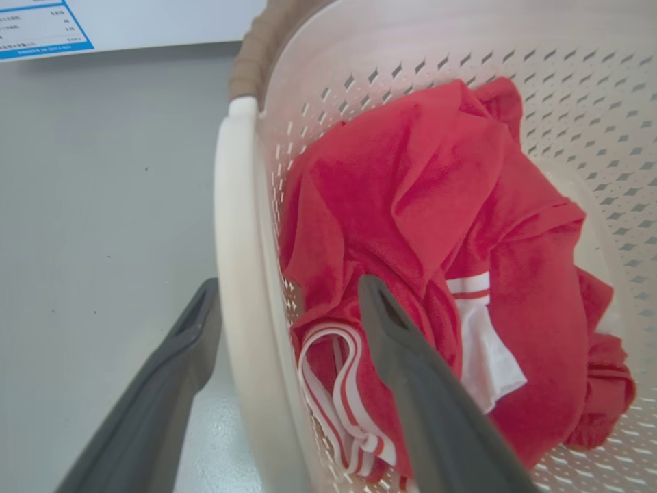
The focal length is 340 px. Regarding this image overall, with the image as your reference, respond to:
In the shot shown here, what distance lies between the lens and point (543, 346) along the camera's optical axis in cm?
16.6

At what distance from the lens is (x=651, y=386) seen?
0.22 meters

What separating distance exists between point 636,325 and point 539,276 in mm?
135

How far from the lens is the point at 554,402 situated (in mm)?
161

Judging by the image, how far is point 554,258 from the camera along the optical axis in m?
0.17

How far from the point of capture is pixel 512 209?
0.569ft

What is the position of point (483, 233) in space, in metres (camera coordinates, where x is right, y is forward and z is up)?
(0.078, 0.178, 0.007)

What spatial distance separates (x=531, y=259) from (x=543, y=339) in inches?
1.53

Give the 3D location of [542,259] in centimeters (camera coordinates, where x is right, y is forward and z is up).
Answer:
(10.4, 17.4, -0.7)

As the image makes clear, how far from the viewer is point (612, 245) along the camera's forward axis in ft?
0.83

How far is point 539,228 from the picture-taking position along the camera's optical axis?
0.564 ft

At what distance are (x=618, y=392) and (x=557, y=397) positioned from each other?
5.5 cm

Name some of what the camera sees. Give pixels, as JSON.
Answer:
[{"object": "white handle", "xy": [238, 273]}, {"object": "blue label", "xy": [25, 27]}]

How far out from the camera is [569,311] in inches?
6.66
